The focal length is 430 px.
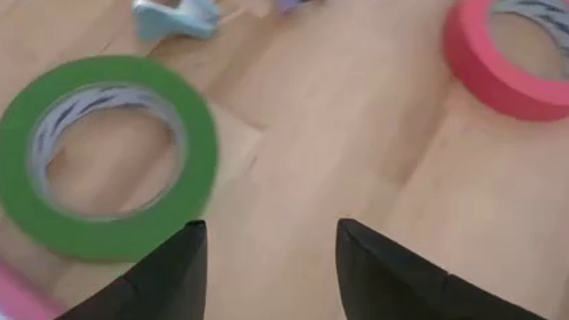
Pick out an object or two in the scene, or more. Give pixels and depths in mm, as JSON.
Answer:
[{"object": "green roll", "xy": [107, 151], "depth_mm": 247}]

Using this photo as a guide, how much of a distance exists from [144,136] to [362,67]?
0.518ft

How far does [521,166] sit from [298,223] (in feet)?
0.530

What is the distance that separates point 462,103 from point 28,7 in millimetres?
304

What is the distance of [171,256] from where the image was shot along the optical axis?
79 mm

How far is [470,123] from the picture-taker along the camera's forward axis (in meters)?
0.313

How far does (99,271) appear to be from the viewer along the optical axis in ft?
0.726

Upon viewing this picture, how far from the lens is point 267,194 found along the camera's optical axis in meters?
0.260

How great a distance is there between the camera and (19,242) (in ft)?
0.711

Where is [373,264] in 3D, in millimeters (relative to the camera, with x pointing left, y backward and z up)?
(-17, -86, -20)

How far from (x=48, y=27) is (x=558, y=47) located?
376 mm

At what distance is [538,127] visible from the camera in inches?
12.76

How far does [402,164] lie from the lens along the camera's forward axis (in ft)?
0.944

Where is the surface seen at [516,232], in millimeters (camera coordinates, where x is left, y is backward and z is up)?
(-144, -288, -46)

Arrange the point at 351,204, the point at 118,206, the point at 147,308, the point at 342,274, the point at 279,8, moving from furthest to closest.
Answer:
1. the point at 279,8
2. the point at 351,204
3. the point at 118,206
4. the point at 342,274
5. the point at 147,308

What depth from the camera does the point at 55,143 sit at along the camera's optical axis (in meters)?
0.241

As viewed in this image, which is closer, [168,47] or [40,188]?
[40,188]
